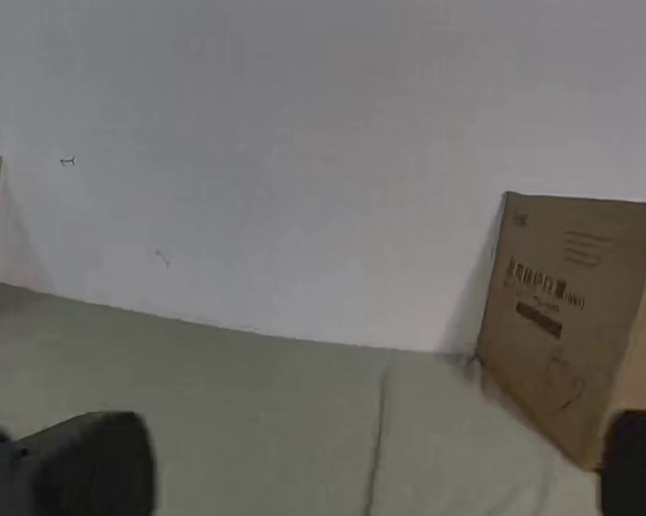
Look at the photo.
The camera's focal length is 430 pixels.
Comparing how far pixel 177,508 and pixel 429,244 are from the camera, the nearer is pixel 177,508.
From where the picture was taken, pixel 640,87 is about one hundred five centimetres away.
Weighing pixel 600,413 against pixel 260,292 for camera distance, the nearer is pixel 600,413.
